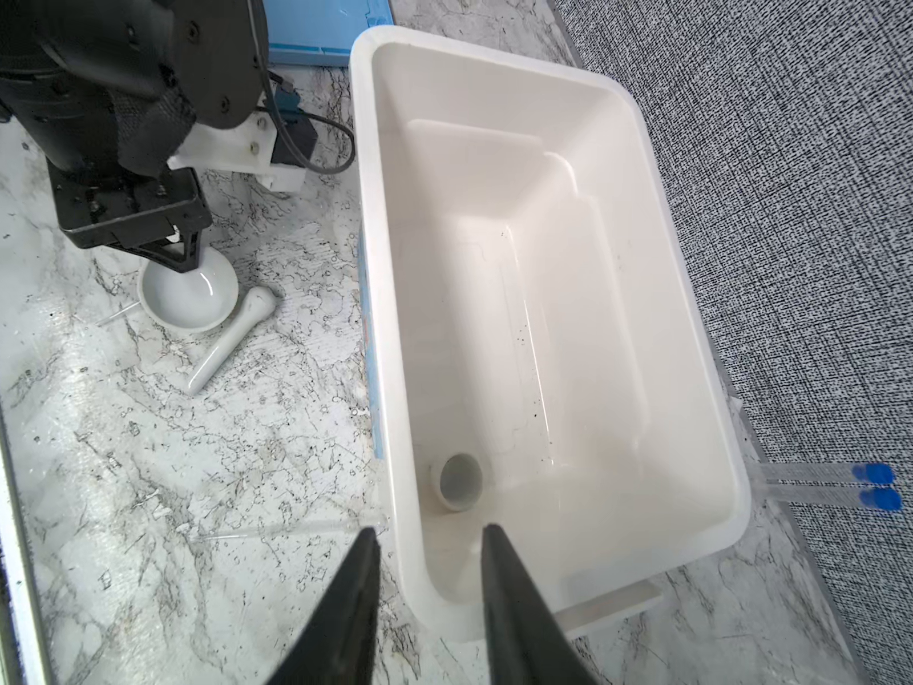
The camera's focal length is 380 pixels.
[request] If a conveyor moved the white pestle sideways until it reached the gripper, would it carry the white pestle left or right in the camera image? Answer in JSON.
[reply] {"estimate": "right"}
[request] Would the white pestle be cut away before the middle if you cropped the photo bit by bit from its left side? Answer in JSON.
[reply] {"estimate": "yes"}
